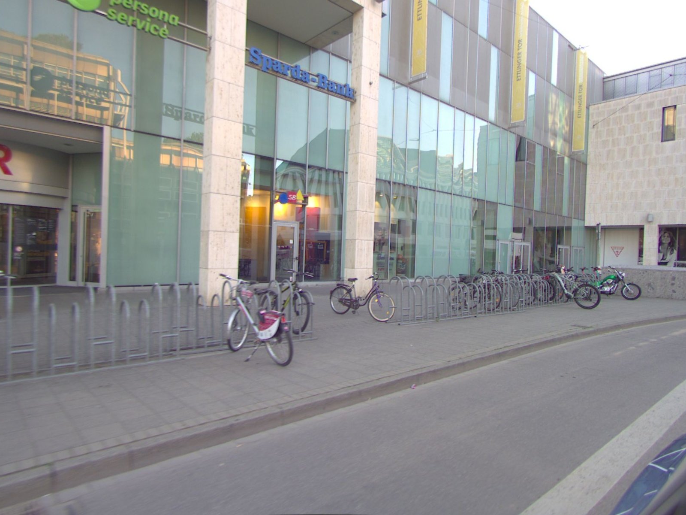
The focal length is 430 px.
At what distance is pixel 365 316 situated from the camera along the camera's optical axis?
32.4ft

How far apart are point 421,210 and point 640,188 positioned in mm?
22943

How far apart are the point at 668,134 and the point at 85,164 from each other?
126 feet

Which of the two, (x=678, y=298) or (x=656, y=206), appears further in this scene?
(x=656, y=206)

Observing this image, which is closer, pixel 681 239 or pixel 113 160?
pixel 113 160

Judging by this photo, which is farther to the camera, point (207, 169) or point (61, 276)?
point (61, 276)

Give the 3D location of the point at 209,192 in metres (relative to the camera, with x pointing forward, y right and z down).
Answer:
(10.39, -3.31, -1.54)

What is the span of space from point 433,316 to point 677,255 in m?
34.8

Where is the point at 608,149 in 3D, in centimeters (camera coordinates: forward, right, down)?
(3556, 2145, -836)

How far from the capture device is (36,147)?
39.9 ft

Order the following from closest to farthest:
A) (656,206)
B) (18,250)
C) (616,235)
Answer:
(18,250)
(656,206)
(616,235)

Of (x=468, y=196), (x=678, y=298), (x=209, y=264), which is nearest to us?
(x=209, y=264)

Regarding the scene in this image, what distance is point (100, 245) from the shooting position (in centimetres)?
1150

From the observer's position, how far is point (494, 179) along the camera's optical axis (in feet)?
85.7

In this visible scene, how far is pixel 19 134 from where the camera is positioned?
11.2 m

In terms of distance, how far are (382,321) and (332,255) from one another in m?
16.7

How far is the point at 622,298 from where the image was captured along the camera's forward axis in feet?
54.9

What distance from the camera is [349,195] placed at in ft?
46.3

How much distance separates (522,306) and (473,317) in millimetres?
3154

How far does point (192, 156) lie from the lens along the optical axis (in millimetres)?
13378

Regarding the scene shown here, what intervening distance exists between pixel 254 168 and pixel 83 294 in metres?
6.99

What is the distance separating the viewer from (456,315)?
10179 millimetres

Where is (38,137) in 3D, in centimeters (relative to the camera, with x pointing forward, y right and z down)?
(1147, -854, -324)
